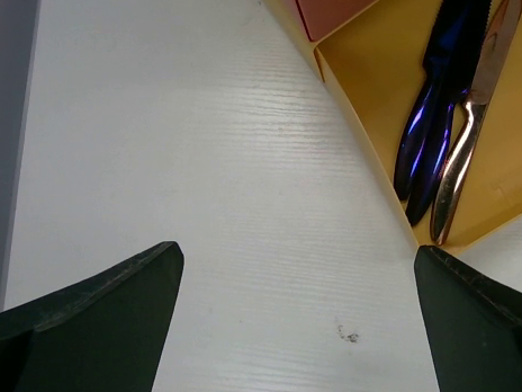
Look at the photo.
As viewed by the camera, the gripper fingers sit, relative to the purple knife @ column 442, row 95, on the left.
The copper knife @ column 478, row 117 is out of line with the gripper, and to fix that it must be moved in the image to the left.
